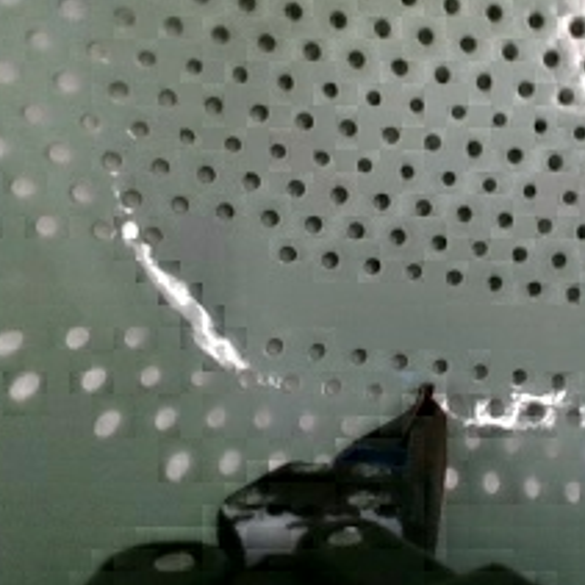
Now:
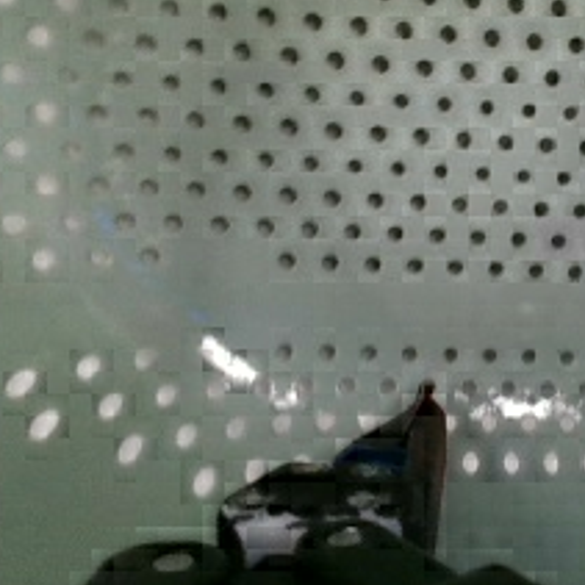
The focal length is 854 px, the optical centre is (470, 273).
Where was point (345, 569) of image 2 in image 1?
on the gripper
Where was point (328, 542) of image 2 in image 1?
on the gripper
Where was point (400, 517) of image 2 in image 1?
on the gripper
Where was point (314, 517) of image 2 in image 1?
on the gripper
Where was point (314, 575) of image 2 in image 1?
on the gripper
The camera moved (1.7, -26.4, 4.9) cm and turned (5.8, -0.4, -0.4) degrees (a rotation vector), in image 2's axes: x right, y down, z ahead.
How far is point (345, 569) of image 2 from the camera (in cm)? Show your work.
Match in image 1: it moves with the camera, so can't triangulate
Depth by eye ≈ 9.7 cm
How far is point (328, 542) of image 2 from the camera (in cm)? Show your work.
Match in image 1: it moves with the camera, so can't triangulate
Depth by eye ≈ 10.2 cm
